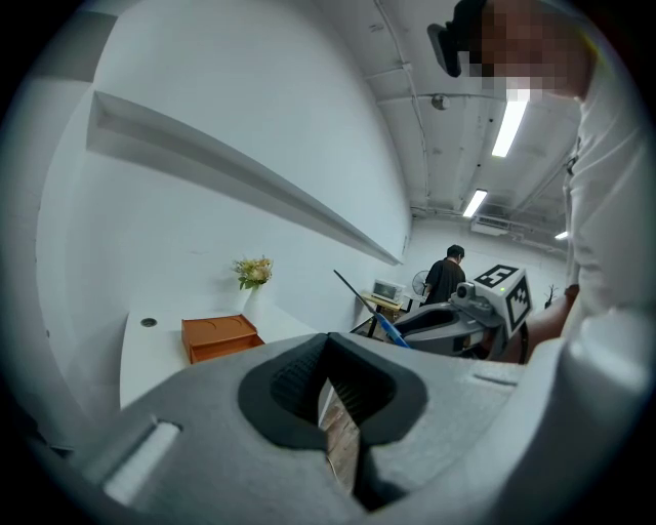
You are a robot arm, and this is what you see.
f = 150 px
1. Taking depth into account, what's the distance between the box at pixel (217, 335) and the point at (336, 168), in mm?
I get 1140 mm.
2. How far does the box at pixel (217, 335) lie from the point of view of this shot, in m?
0.420 m or so.
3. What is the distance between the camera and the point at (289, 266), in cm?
105.2 cm or so.
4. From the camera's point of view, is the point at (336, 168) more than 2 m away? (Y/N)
N.
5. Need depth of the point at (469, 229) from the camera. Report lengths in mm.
I'd estimate 3393 mm.
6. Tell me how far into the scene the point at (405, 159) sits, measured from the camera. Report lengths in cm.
Roughly 226.5 cm.
